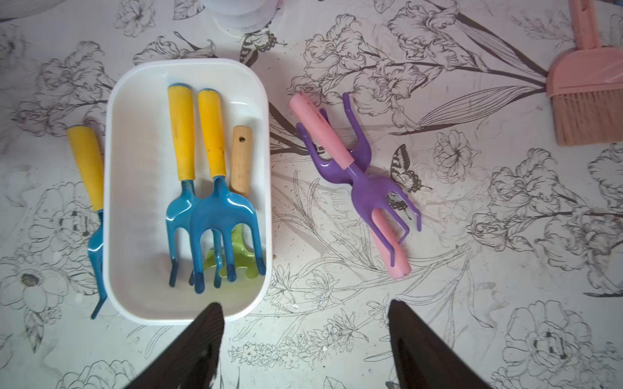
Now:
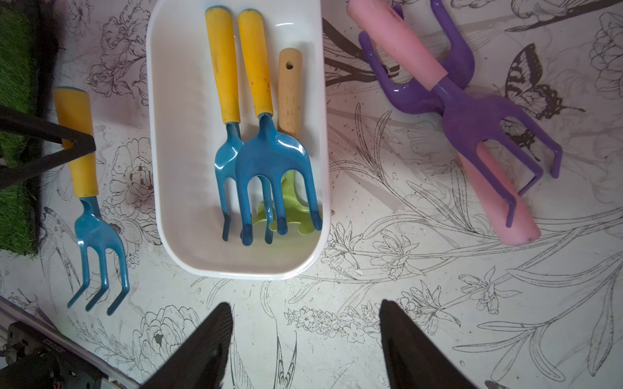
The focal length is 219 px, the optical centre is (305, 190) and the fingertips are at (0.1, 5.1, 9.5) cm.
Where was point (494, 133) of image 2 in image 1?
[382, 203]
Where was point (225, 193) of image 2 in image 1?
[174, 241]
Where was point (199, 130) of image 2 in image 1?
[151, 181]
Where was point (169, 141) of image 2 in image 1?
[122, 195]
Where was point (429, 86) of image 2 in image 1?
[343, 167]
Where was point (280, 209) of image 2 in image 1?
[230, 257]
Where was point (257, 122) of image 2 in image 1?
[210, 179]
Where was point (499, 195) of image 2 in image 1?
[384, 246]
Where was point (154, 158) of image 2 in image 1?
[107, 207]
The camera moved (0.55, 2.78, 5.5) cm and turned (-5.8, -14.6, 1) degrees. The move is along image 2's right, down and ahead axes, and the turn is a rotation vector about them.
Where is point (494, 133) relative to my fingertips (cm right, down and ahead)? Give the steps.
Match in image 1: (382, 203)
Lens distortion: small, but non-square pixels can throw off triangulation
Depth ≈ 16.6 cm
Right of the camera ≈ 14.3 cm
Down from the camera ≈ -4.0 cm
Offset = (right, down, depth) − fingertips = (14.3, -4.0, 16.6) − (0.1, 5.1, 9.5) = (14.2, -9.1, 7.1) cm
Would the fingertips close on that exact spot? no
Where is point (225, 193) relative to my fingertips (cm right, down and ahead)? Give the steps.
Match in image 1: (174, 241)
Lens distortion: small, but non-square pixels can throw off triangulation
Depth ≈ 24.5 cm
Right of the camera = (x − centre x) × depth ÷ focal length = (225 − 305) × 24.5 ÷ 219 = -8.9 cm
Down from the camera = (y − centre y) × depth ÷ focal length = (193 − 190) × 24.5 ÷ 219 = 0.3 cm
Offset = (right, down, depth) − fingertips = (-8.9, 0.3, 24.5) − (0.1, 5.1, 9.5) = (-9.0, -4.8, 15.0) cm
Would the fingertips close on that exact spot? no
